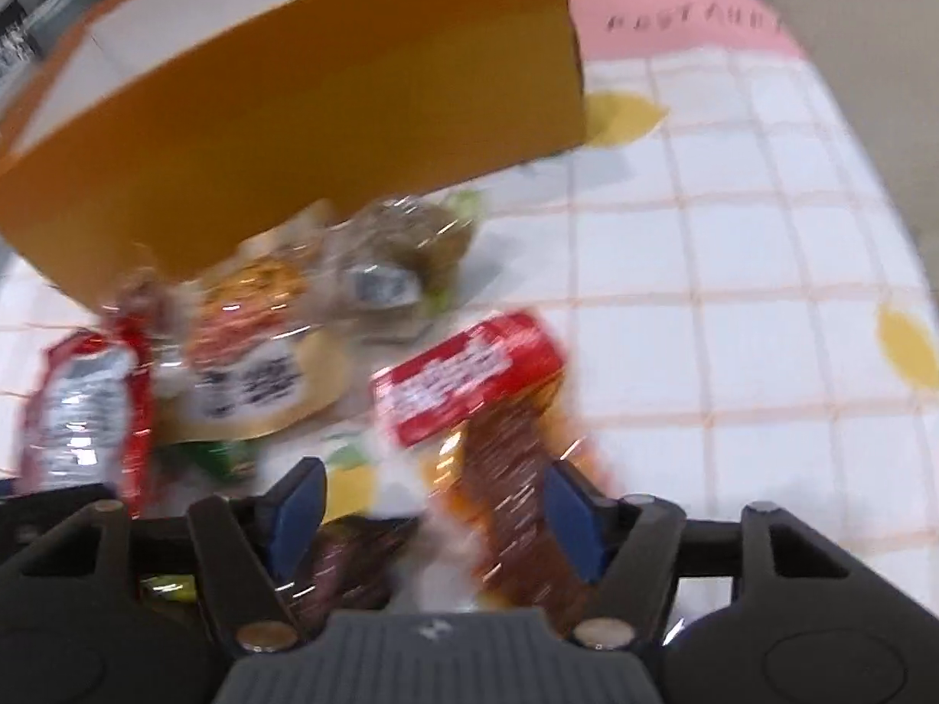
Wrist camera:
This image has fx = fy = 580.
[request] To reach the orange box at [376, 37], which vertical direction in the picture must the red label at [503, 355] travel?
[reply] up
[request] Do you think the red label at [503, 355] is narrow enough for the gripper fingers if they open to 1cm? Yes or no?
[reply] no
